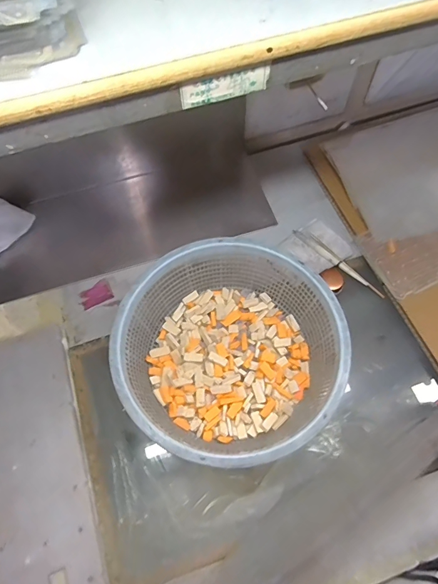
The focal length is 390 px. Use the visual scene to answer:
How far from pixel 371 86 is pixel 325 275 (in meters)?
0.325

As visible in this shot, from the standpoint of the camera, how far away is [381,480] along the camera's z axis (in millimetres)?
443

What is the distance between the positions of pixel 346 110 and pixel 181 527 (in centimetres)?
67.4

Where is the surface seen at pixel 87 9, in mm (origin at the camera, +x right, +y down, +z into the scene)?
(-82, -176, 249)

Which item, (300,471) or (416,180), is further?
(416,180)

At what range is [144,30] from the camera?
243mm

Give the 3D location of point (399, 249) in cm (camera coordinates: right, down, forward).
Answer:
(25.7, -6.0, 54.8)

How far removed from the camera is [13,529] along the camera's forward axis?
41.7 cm

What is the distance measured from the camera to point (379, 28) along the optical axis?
25.2 cm

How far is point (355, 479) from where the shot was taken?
44.6cm

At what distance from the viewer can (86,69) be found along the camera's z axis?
22.6 cm

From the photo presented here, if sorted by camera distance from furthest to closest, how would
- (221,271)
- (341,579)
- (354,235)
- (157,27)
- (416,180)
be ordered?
(416,180), (354,235), (221,271), (341,579), (157,27)

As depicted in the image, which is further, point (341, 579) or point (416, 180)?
point (416, 180)

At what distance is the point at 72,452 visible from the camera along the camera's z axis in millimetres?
460

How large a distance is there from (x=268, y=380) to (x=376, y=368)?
148mm

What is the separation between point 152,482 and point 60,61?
417mm

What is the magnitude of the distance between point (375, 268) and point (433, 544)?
1.103ft

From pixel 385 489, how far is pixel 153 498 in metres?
0.267

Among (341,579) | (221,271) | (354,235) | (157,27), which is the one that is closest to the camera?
(157,27)

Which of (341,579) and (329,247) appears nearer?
(341,579)

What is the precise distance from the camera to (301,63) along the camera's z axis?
0.264 metres

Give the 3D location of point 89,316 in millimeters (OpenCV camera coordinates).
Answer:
(-181, 35, 549)

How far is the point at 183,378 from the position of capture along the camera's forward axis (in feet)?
1.563
